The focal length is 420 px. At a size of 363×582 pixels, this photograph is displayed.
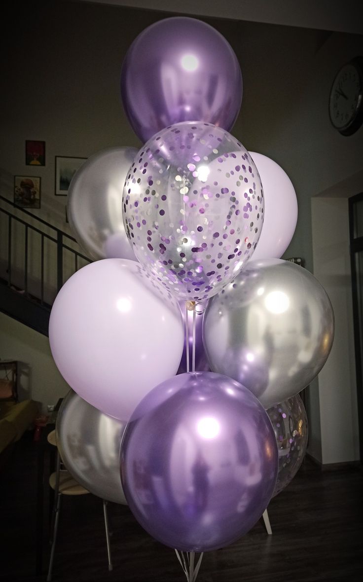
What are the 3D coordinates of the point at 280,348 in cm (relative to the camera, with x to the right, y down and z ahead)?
(20, 12, 86)

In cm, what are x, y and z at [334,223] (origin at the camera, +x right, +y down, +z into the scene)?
(131, -58, 359)

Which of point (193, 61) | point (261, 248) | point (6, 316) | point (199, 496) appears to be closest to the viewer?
point (199, 496)

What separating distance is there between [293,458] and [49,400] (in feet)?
15.7

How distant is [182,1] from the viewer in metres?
1.77

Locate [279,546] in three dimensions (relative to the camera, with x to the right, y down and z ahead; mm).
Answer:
(549, 1431, 2340)

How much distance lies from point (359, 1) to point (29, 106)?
4743mm

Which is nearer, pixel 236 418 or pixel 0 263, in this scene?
pixel 236 418

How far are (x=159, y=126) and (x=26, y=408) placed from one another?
4429 mm

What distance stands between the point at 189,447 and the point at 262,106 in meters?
4.53

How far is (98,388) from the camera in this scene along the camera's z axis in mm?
840

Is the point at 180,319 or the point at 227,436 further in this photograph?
the point at 180,319

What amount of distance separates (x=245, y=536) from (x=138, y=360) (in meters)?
2.12

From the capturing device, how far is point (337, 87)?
10.4ft

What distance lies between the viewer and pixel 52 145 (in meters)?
5.59

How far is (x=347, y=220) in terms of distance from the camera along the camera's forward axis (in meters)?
3.63

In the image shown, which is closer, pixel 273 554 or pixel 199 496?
pixel 199 496

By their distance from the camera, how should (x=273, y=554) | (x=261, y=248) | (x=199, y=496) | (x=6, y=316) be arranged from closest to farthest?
1. (x=199, y=496)
2. (x=261, y=248)
3. (x=273, y=554)
4. (x=6, y=316)

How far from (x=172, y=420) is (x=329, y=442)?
323 cm

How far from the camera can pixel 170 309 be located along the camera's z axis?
0.87 meters

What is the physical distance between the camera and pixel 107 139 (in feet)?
18.6

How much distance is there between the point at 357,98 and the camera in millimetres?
2906

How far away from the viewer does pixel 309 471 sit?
3.44 m
